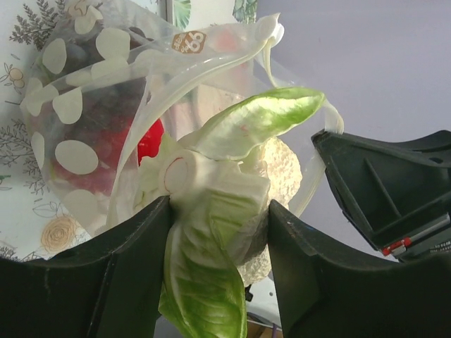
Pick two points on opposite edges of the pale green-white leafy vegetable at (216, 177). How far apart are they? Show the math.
Physical span ≈ 11.2 cm
Endpoints: (170, 319), (242, 101)
Apparent span = √((242 − 170)² + (319 − 101)²) = 230 px
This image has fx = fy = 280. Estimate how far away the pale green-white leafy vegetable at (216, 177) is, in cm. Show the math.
Depth = focal length × physical span ÷ apparent span = 280 × 11.2 ÷ 230 = 13.6 cm
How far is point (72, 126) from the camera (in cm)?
20.2
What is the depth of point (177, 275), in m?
0.123
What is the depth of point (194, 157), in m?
0.133
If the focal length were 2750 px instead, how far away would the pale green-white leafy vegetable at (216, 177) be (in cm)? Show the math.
Depth = focal length × physical span ÷ apparent span = 2750 × 11.2 ÷ 230 = 133.9 cm
